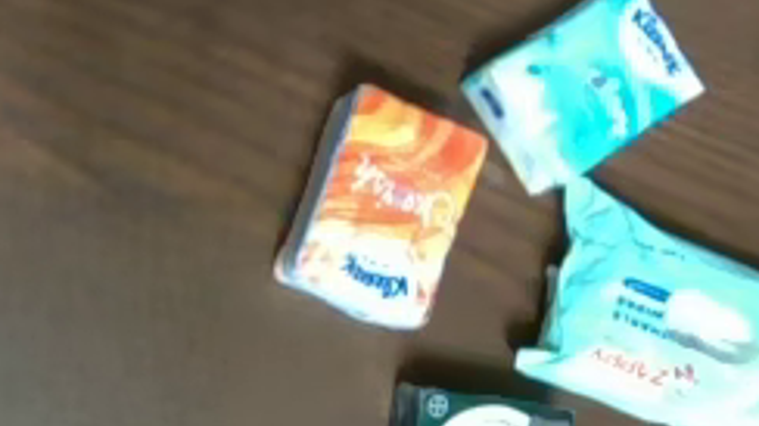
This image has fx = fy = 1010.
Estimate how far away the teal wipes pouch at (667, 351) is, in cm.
38.2
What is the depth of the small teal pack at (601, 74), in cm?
38.0
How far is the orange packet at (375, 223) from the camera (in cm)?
35.4
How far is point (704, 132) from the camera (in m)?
0.412
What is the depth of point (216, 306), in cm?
36.5
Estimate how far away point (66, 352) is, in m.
0.353
